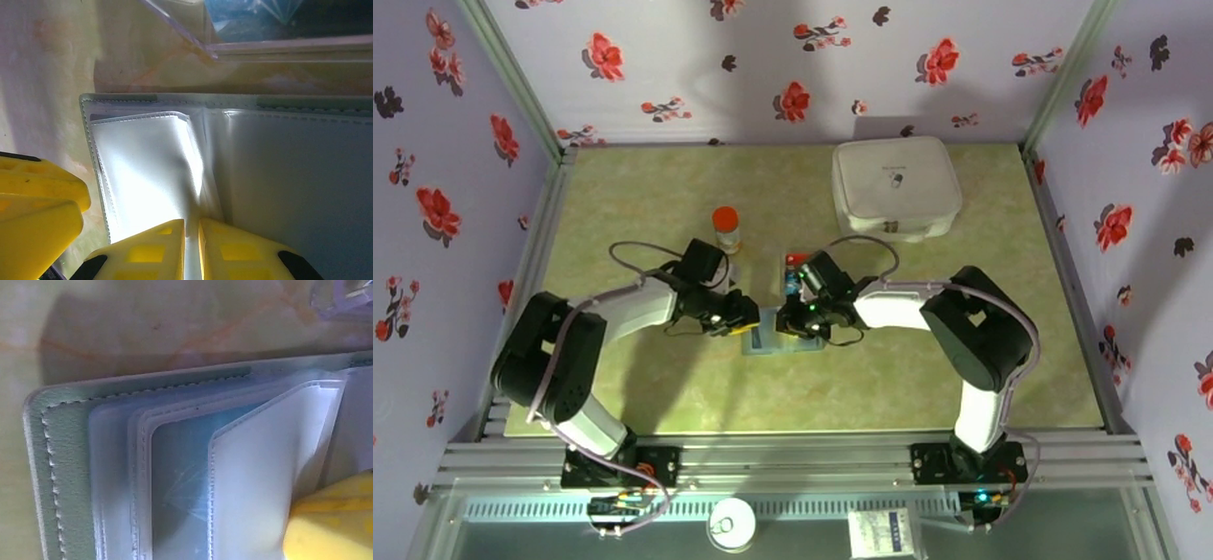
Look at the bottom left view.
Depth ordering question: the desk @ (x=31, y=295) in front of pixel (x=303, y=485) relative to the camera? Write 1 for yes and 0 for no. 1
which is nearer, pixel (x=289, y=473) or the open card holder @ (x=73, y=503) the open card holder @ (x=73, y=503)
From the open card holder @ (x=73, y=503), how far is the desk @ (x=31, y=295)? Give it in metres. approx. 0.044 m
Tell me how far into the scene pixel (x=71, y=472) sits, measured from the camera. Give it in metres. approx. 0.089 m
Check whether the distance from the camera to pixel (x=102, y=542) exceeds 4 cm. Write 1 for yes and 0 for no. 1
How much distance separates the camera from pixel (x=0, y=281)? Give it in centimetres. approx. 7.7 cm
